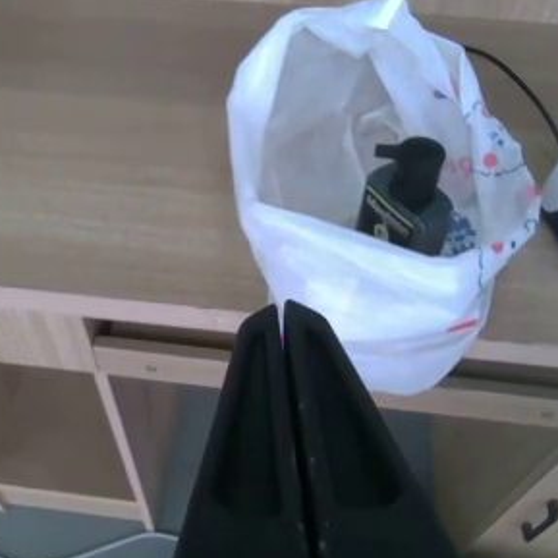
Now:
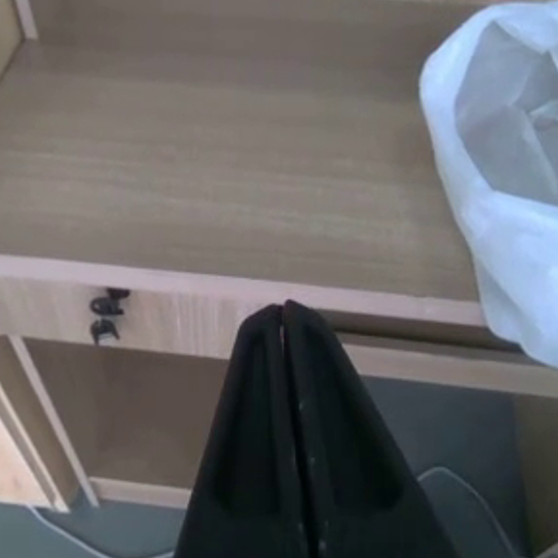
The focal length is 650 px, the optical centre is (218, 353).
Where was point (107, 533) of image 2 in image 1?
[10, 539]
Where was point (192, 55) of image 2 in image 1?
[36, 61]
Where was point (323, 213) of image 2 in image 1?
[130, 222]
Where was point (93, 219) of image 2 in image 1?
out of view
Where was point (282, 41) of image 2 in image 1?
[132, 46]
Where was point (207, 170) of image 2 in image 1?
[22, 179]
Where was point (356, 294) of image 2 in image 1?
[145, 305]
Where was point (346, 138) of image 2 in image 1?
[172, 145]
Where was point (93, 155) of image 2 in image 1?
out of view
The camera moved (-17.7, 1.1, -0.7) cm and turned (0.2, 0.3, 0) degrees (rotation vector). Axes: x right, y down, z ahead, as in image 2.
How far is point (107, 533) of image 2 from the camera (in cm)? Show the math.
In image 1: (10, 539)
Lens distortion: small
Corrected for the turn = (10, 539) rotated by (-0.2, -0.3, 0) degrees = (6, 542)
Disparity in x = 6 − 107 = -101 px
Pixels from centre = 6 − 218 = -212 px
Depth = (focal length × move right − pixels from centre × move ahead) ÷ disparity = (650 × (-17.7) − (-212) × (-0.7)) ÷ (-101) = (-11505 − 148.4) ÷ (-101) = -11653.4 ÷ (-101) = 115.4 cm
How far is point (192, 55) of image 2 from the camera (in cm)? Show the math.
In image 1: (36, 61)
Lens distortion: small
Corrected for the turn = (36, 61) rotated by (-0.2, -0.3, 0) degrees = (33, 63)
Disparity in x = 33 − 192 = -159 px
Pixels from centre = 33 − 218 = -185 px
Depth = (focal length × move right − pixels from centre × move ahead) ÷ disparity = (650 × (-17.7) − (-185) × (-0.7)) ÷ (-159) = (-11505 − 129.5) ÷ (-159) = -11634.5 ÷ (-159) = 73.2 cm
